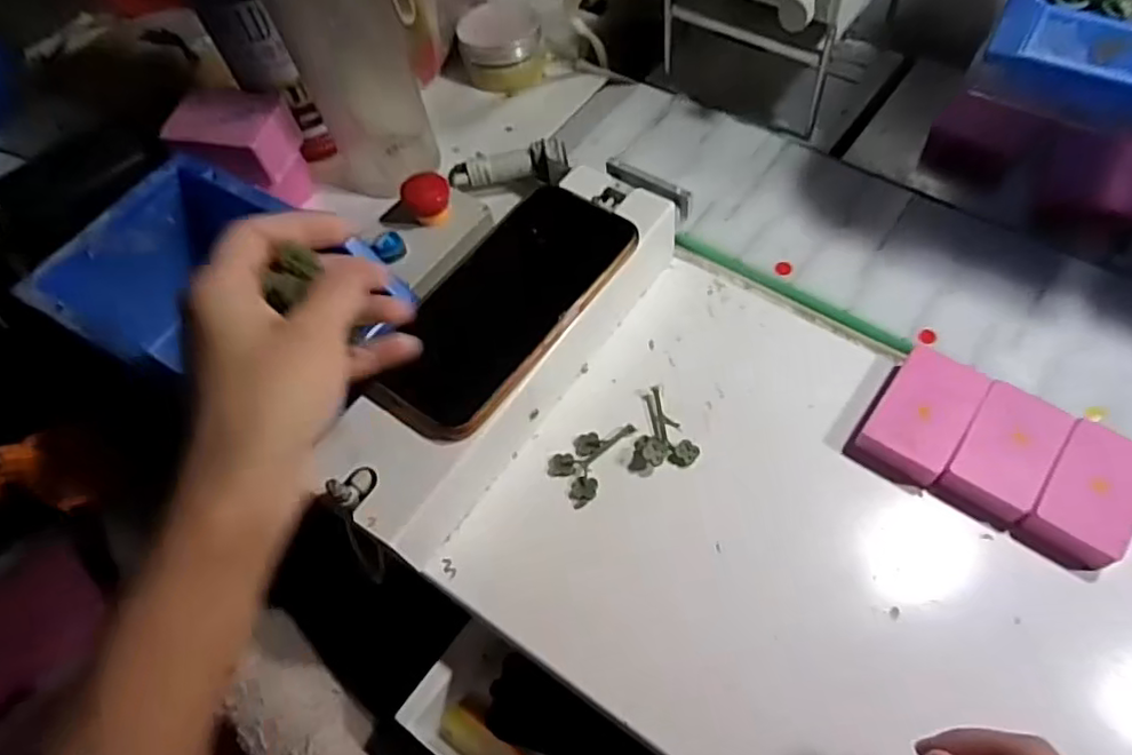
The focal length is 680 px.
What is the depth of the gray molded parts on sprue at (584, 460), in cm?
37.9
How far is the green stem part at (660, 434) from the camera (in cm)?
38.2
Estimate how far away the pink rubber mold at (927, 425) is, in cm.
37.5
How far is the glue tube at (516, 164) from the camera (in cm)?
45.6
